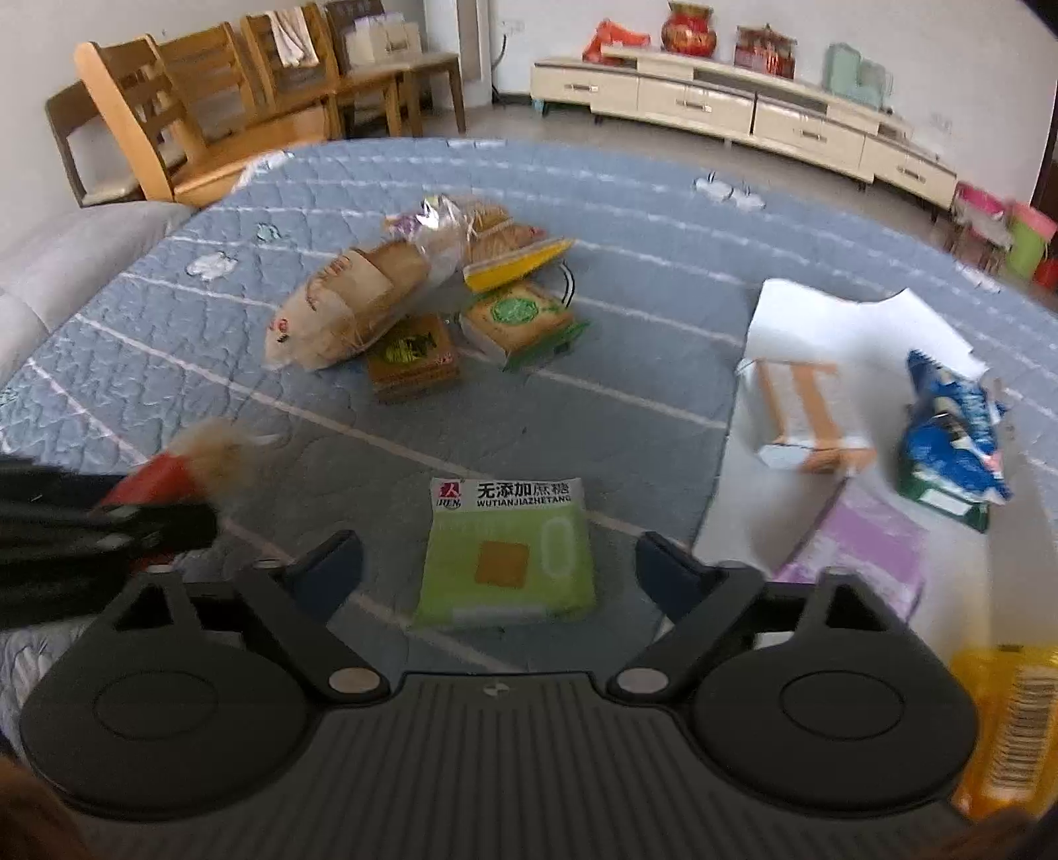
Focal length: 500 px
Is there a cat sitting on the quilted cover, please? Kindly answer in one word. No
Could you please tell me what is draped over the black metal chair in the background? The chair is wooden; a cloth hangs there.
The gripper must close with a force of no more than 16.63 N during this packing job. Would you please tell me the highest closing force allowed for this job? The highest closing force allowed is 16.63 N.
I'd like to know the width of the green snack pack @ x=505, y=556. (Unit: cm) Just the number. 5.2
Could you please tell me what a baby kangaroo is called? A joey.
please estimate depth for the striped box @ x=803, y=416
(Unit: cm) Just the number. 17.8
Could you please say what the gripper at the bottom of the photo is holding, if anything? Nothing; its jaws are open.
